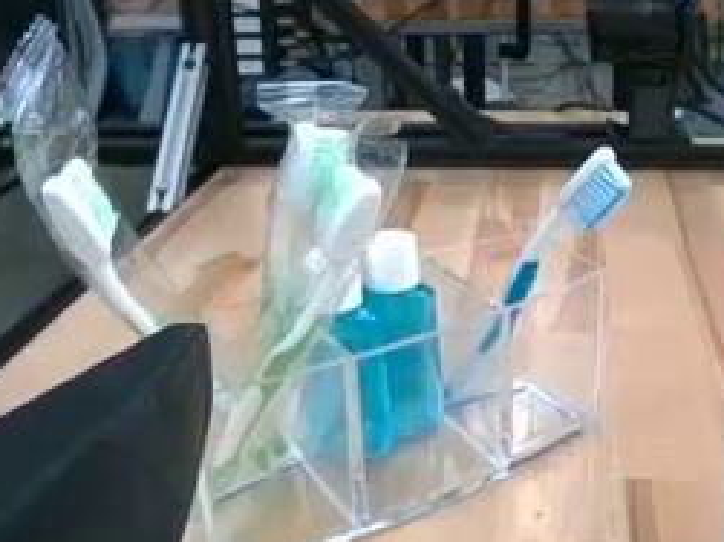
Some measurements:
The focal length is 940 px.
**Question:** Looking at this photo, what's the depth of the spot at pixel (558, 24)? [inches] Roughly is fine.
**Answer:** Its depth is about 64 inches.

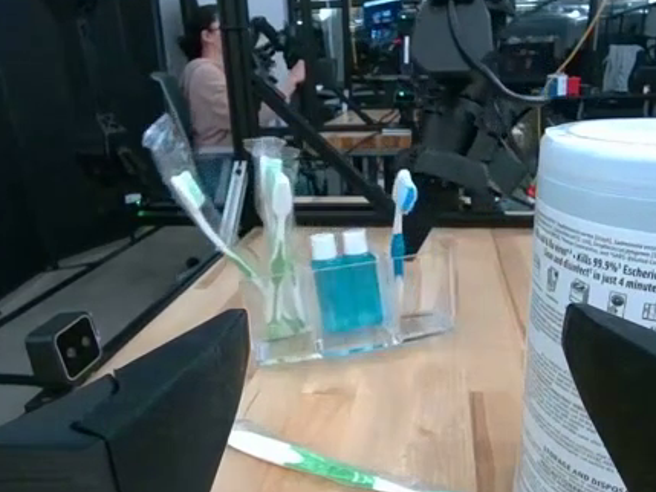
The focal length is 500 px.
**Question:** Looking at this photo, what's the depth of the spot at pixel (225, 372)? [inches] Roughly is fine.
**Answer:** Its depth is about 4 inches.

